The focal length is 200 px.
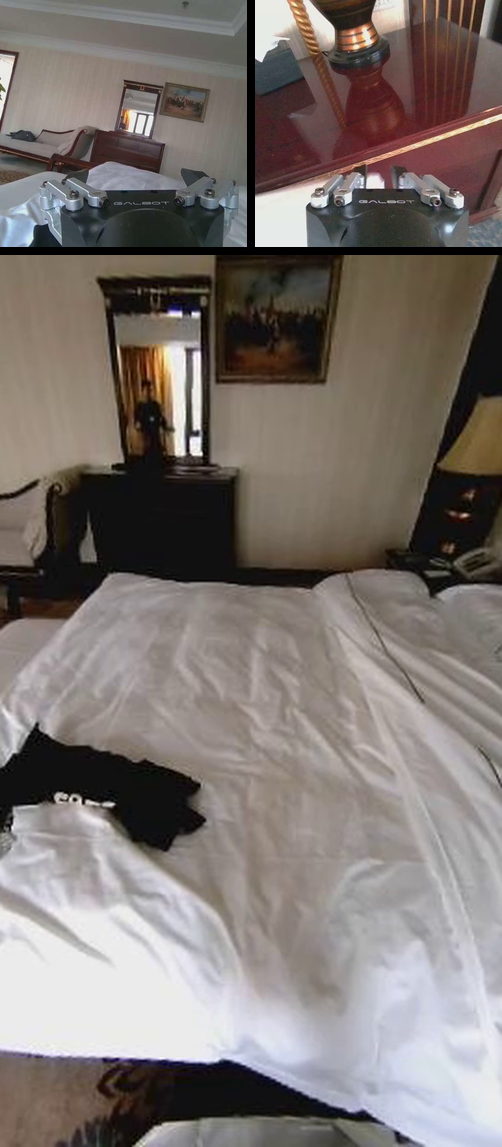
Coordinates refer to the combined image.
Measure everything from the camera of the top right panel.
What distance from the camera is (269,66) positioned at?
19.40 inches

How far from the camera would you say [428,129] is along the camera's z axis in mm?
346

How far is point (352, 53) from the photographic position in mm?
499

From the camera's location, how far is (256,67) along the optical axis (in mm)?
484

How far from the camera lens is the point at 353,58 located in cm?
49.5

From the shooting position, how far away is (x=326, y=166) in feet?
1.08
